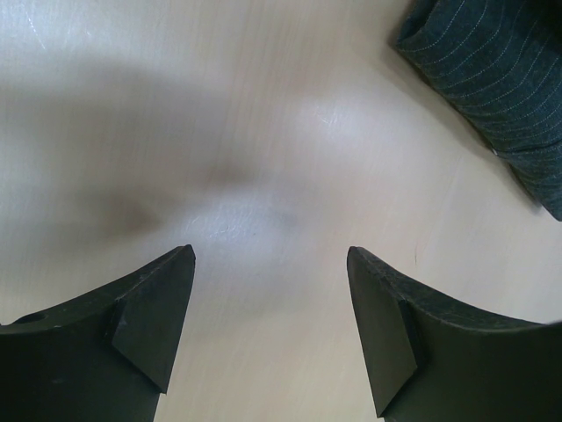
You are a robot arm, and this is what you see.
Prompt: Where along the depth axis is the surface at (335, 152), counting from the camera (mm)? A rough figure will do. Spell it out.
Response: Two hundred millimetres.

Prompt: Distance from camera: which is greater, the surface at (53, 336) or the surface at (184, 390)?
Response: The surface at (184, 390).

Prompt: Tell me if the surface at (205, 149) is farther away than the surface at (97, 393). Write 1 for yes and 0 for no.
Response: 1

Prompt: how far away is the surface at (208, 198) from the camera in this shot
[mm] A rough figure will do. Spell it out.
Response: One hundred seventy-one millimetres.

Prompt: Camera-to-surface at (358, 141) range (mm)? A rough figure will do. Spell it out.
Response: Two hundred five millimetres.

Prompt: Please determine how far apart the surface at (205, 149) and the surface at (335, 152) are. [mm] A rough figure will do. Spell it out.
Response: Seventy-eight millimetres.

